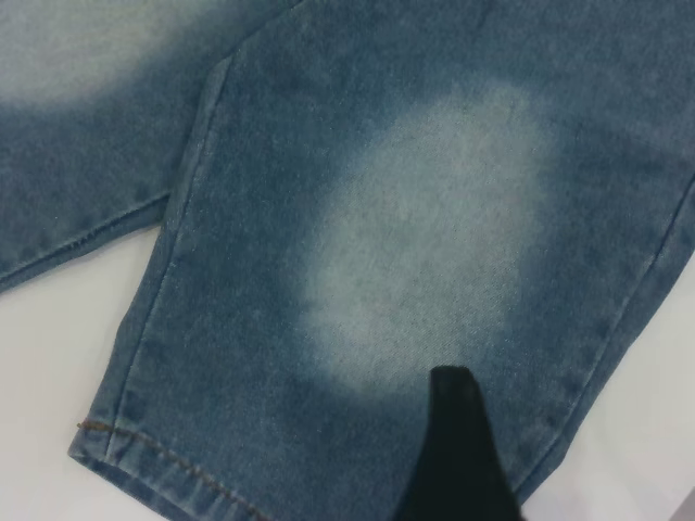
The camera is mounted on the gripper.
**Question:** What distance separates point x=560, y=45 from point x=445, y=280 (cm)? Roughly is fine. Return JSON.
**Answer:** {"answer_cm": 14}

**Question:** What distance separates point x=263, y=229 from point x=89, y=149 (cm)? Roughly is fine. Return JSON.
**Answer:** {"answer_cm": 10}

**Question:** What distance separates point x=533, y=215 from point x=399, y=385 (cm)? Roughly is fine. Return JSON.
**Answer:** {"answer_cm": 11}

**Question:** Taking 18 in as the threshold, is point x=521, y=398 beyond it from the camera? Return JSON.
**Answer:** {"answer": false}

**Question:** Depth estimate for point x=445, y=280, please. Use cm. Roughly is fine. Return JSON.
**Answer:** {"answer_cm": 33}

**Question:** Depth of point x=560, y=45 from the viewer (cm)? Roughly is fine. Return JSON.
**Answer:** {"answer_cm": 36}

